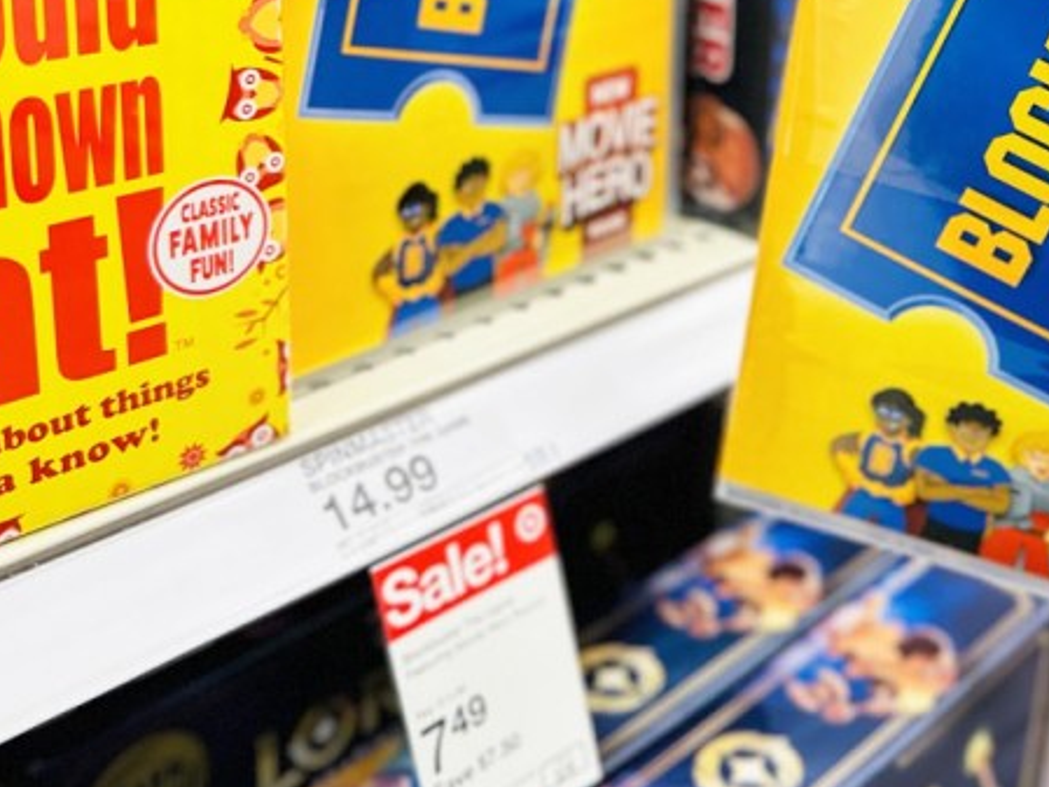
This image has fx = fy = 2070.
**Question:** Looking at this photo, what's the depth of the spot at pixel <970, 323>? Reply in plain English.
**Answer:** 0.499 m, roughly.

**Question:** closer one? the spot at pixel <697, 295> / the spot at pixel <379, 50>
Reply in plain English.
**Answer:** The spot at pixel <379, 50> is in front.

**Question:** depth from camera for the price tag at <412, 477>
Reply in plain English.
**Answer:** Somewhere near 0.498 m.

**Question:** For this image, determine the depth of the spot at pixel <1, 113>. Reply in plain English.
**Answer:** Depth: 0.409 m.

